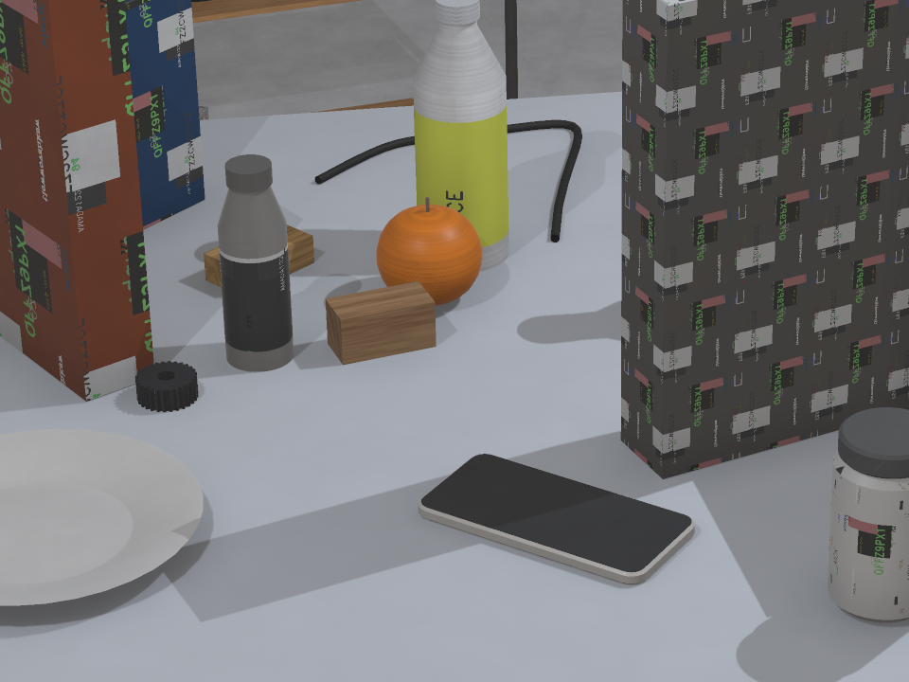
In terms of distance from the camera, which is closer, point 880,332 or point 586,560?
point 586,560

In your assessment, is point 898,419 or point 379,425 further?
point 379,425

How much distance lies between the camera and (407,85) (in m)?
3.889

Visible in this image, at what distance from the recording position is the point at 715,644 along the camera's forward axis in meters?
1.684

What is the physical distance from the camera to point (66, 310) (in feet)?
6.314

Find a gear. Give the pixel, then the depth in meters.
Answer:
(167, 386), 1.926 meters

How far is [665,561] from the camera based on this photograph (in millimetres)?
1757

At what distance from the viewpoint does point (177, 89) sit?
2146 mm

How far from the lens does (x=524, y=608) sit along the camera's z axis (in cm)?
172.0

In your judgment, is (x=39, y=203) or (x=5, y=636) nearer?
(x=5, y=636)

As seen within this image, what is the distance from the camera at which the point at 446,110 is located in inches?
80.08

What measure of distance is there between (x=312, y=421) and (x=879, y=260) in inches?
14.65

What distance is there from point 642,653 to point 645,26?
358 millimetres

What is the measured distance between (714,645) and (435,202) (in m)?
0.497

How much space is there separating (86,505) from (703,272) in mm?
399

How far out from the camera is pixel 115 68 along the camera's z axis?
1.858 m

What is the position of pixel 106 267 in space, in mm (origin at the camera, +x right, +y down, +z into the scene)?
(-222, -47, 1912)

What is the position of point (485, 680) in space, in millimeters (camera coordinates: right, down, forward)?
(17, 188, 1658)
